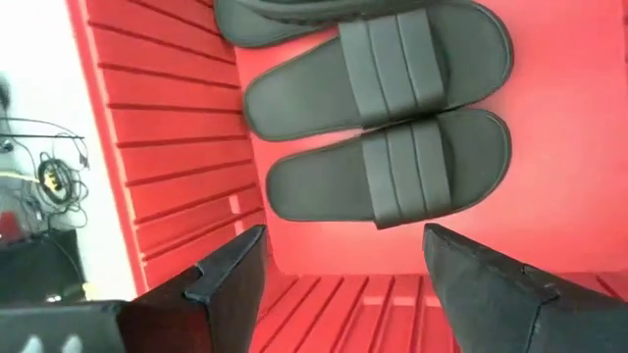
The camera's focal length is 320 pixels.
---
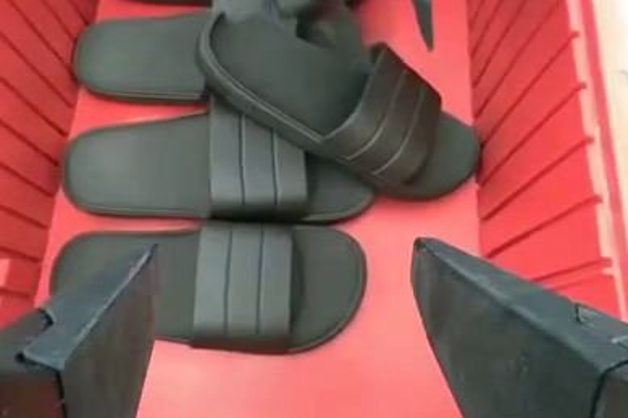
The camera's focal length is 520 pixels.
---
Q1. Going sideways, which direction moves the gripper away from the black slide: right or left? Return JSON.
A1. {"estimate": "right"}

